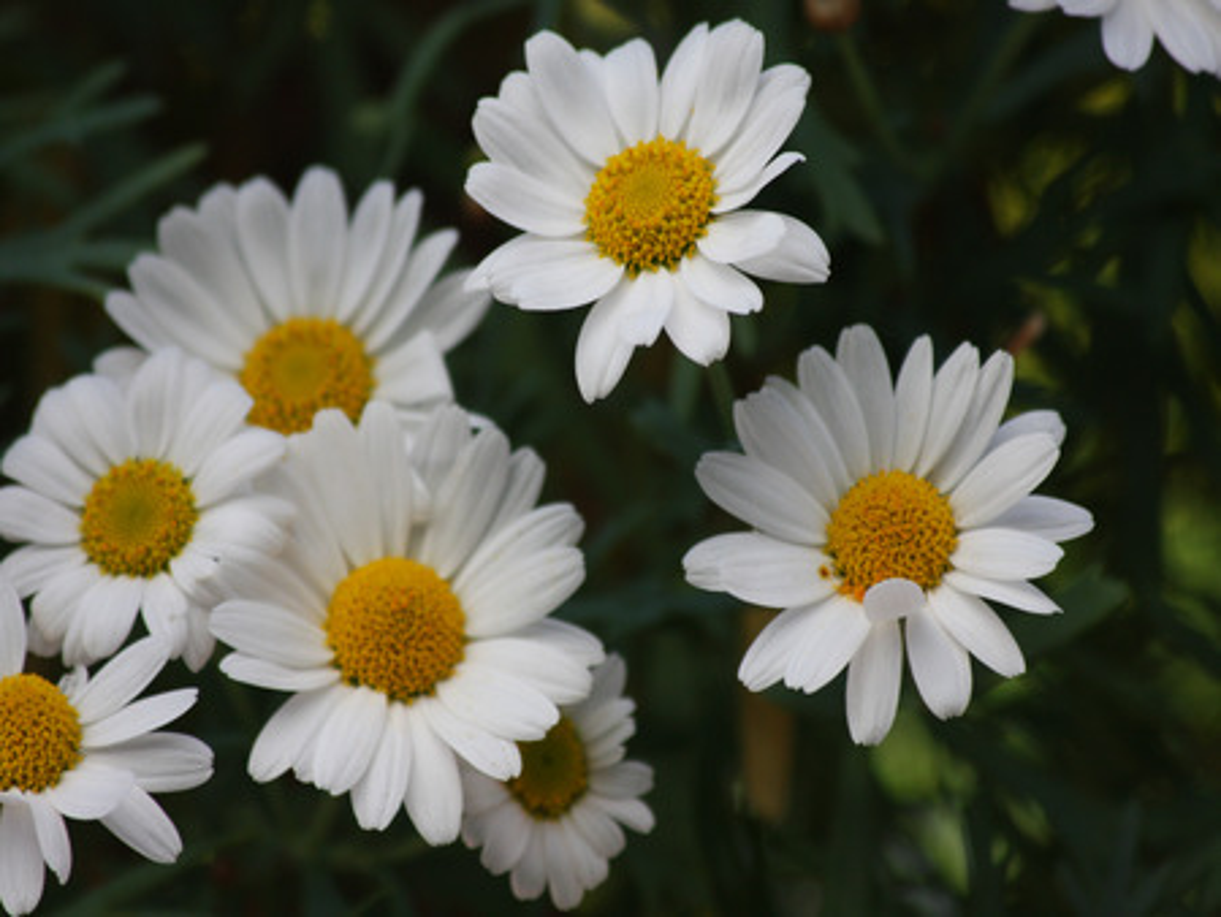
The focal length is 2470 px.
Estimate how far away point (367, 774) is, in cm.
20.9
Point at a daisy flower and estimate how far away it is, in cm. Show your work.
Pixel: (408, 614)
Endpoints: (381, 826), (446, 408)
Span in pixels = √((446 − 381)² + (826 − 408)²) = 423 px
True span ≈ 3.7 cm
Depth = focal length × true span ÷ span in pixels = 2470 × 3.7 ÷ 423 = 21.6 cm
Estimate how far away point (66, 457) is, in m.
0.226
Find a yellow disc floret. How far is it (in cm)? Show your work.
Pixel: (394, 628)
Endpoints: (345, 579), (446, 676)
Span in pixels = √((446 − 345)² + (676 − 579)²) = 140 px
True span ≈ 1.2 cm
Depth = focal length × true span ÷ span in pixels = 2470 × 1.2 ÷ 140 = 21.2 cm
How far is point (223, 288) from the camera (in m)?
0.246
